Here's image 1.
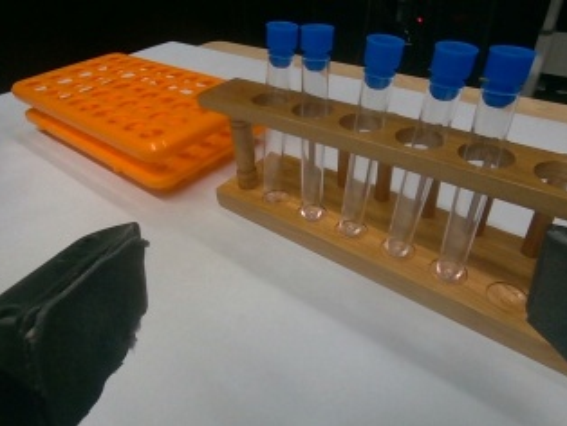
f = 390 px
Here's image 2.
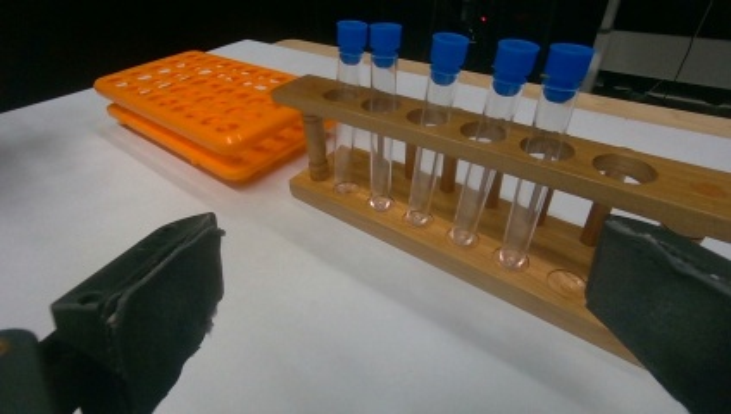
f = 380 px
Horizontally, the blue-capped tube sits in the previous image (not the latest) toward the right.
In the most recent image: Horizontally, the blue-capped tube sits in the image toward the right.
